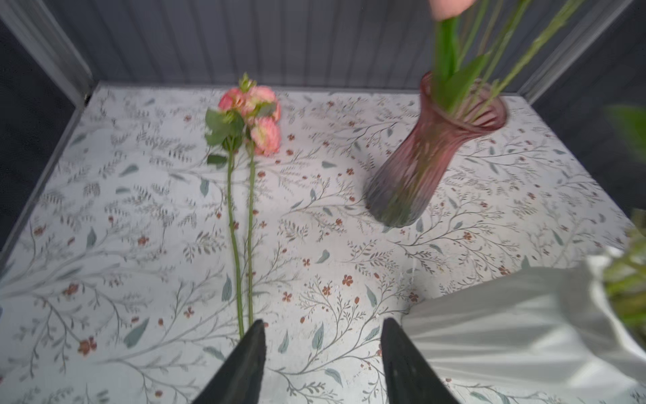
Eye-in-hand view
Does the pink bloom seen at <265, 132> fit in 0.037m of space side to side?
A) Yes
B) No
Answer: B
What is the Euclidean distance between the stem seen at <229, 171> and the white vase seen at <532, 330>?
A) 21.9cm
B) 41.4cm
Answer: B
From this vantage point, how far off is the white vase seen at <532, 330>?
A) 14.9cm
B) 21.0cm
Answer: A
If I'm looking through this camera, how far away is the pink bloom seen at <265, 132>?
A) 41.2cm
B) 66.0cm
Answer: A
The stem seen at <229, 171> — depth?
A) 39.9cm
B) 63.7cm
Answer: A
